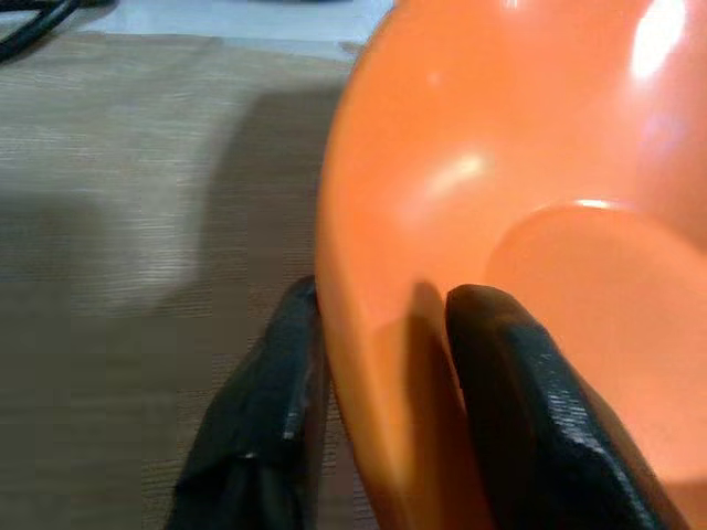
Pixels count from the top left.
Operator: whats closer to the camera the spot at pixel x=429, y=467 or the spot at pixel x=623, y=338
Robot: the spot at pixel x=429, y=467
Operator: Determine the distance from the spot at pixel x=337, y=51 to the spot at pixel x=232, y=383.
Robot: 9 inches
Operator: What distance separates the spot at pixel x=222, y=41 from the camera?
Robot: 10 inches
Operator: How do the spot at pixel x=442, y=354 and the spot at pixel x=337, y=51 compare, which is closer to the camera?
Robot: the spot at pixel x=442, y=354
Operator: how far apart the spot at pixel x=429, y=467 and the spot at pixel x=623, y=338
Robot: 3 inches
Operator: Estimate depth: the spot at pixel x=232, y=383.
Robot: 3 inches
